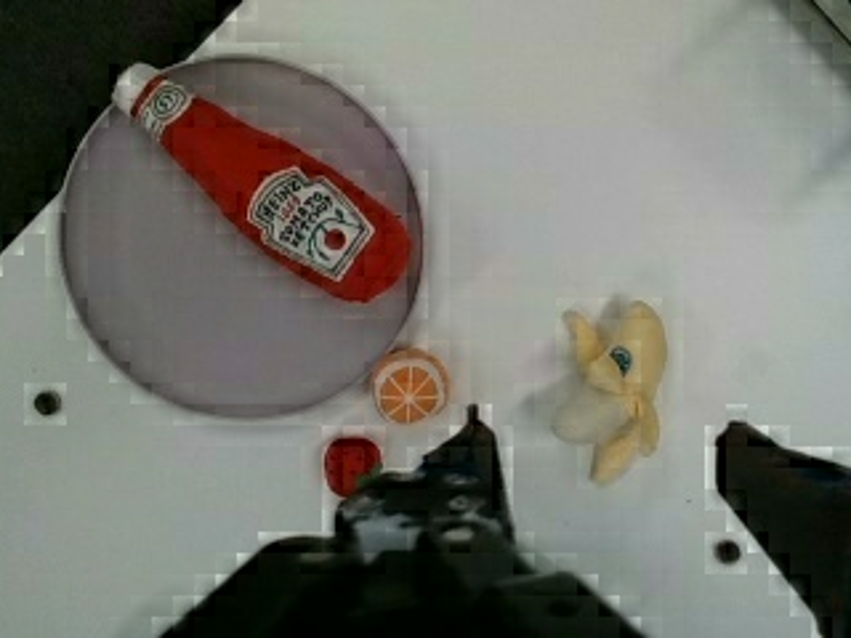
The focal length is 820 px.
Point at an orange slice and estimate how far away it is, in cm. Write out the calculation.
Position in the image: (410, 386)
Endpoints: (374, 393), (446, 375)
Span in the image = √((446 - 374)² + (393 - 375)²) = 74 px
True span ≈ 5.0 cm
Depth = focal length · true span / span in the image = 820 · 5.0 / 74 = 55.4 cm
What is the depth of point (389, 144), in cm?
56.2
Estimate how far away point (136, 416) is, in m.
0.567
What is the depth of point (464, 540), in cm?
10.9
